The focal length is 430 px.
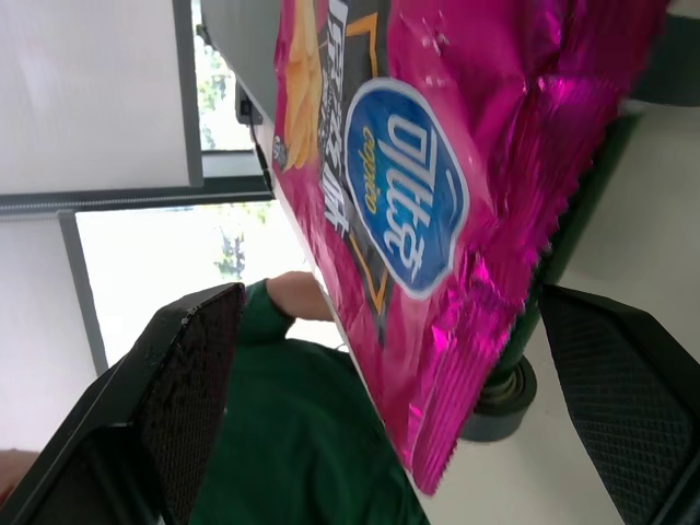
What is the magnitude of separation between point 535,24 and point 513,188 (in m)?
0.024

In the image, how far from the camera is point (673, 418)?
0.060 m

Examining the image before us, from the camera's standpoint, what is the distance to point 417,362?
10.3 centimetres

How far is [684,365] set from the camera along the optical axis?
0.064 metres

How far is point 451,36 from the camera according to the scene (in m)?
0.072

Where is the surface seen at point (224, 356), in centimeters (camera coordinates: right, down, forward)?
(-2.7, 1.9, 9.1)

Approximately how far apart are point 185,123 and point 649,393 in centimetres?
92.9

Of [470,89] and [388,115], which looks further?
[388,115]

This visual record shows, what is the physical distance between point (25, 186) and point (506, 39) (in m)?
1.049

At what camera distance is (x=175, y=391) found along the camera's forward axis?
6.6 centimetres

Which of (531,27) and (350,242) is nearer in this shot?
(531,27)

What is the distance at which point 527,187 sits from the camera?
0.228ft

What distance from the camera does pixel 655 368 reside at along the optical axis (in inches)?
2.52

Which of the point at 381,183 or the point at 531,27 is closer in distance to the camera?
the point at 531,27

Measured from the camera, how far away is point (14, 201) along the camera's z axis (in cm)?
85.9

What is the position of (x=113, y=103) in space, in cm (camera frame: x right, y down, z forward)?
(-45.1, -30.8, 81.1)

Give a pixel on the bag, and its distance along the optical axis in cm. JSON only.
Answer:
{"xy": [438, 186], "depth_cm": 8.6}

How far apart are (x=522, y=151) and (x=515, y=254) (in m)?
0.019
